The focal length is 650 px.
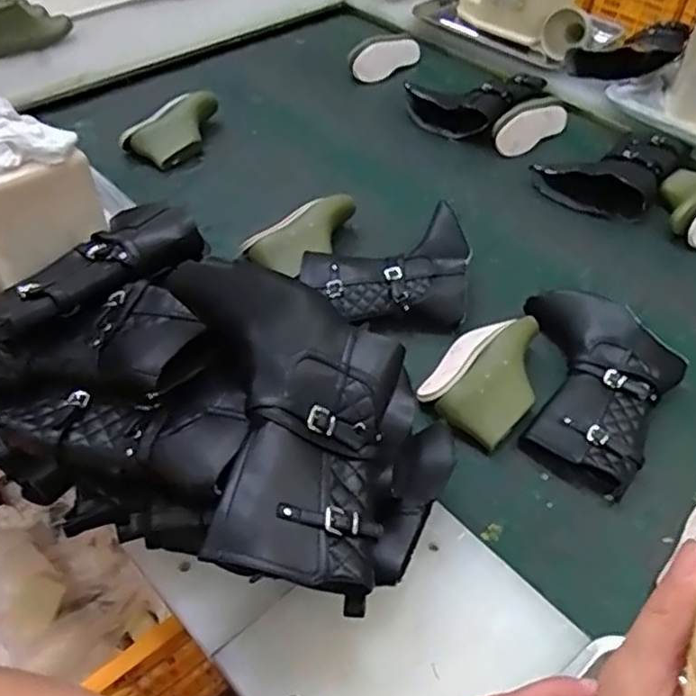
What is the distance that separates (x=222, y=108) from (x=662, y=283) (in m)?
0.82

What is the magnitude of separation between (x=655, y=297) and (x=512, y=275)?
20.0 centimetres

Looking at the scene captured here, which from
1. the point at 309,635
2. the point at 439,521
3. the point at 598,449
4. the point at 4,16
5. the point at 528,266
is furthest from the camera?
the point at 4,16

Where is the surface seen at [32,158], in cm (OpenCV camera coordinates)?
(-33.1, -19.9, 68.7)

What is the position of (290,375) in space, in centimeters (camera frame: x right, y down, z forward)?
(-4.6, 2.3, 52.0)

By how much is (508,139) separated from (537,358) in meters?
0.52

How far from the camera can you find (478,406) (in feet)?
2.42

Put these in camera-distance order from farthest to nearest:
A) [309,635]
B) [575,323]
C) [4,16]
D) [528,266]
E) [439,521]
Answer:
[4,16] > [528,266] > [575,323] > [439,521] > [309,635]

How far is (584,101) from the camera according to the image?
1.25 meters

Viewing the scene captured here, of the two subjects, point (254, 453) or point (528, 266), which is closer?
point (254, 453)

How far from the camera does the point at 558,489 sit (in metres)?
0.70

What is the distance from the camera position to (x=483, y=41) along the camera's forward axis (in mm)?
1418

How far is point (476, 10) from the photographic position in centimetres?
139.5

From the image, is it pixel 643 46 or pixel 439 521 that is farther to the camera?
pixel 643 46

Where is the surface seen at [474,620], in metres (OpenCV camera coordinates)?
(0.113, 0.243, 0.570)

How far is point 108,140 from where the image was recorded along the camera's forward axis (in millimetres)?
1114

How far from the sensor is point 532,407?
2.464 ft

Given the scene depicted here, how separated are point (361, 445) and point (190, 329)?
17.5 cm

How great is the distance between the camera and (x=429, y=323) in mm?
856

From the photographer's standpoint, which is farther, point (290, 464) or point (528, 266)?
point (528, 266)

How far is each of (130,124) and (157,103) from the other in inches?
2.84

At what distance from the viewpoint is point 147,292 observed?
0.60m

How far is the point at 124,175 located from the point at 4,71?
0.30 m
